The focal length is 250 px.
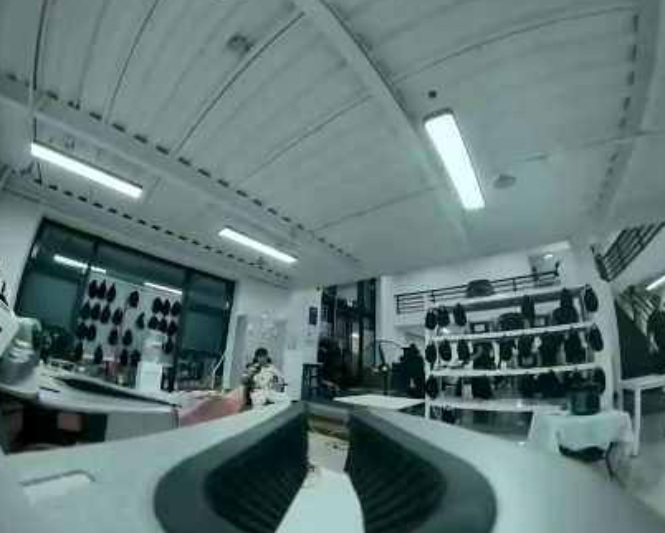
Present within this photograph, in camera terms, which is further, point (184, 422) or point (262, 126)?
point (262, 126)

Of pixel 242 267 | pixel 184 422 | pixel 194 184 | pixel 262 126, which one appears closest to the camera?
pixel 184 422

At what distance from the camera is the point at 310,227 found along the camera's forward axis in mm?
3500

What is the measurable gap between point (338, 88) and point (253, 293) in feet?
13.529

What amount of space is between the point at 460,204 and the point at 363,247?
165.0 cm

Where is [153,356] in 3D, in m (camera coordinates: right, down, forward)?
(-2.580, 1.265, 2.987)

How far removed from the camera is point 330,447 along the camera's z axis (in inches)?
106.06

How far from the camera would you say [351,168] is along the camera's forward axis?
2.375 metres

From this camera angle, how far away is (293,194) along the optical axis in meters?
2.799

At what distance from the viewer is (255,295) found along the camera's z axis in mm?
4943

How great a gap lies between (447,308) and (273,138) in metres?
2.648

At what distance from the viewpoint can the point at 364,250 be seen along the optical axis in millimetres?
4135

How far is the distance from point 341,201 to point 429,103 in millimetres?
1473

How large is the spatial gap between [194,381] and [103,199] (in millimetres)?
3250

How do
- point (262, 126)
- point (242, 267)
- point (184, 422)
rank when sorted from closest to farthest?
1. point (184, 422)
2. point (262, 126)
3. point (242, 267)

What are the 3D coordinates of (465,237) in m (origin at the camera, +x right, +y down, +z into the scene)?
(1.758, -0.399, 3.103)

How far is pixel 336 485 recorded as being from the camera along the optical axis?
53.7 cm

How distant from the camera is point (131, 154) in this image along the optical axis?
1841mm

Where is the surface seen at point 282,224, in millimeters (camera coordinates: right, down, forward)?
(-656, -555, 3223)

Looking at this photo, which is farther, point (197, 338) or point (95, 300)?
point (197, 338)

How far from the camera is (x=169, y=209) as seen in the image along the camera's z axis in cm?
302.7

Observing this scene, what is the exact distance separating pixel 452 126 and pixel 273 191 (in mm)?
1943
